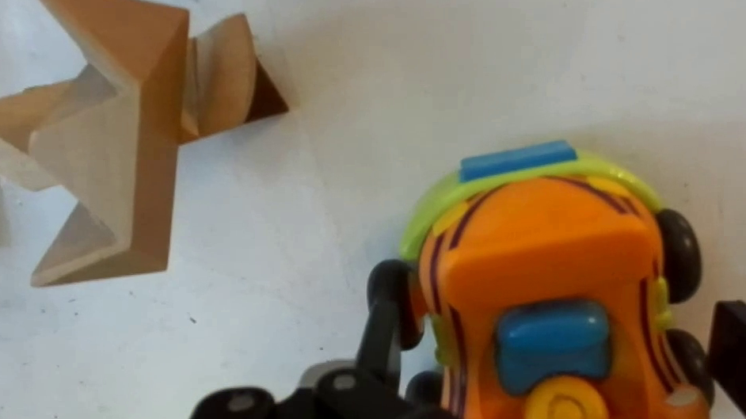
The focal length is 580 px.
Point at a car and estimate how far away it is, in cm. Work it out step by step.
Location: (547, 234)
Endpoints: (427, 311), (669, 291)
Apparent span = sqrt((669 - 427)**2 + (311 - 291)**2) = 243 px
Real span ~ 6.1 cm
Distance = focal length * real span / apparent span = 580 * 6.1 / 243 = 14.6 cm
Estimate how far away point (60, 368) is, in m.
0.21
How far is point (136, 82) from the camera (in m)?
0.11
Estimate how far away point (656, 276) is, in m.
0.14
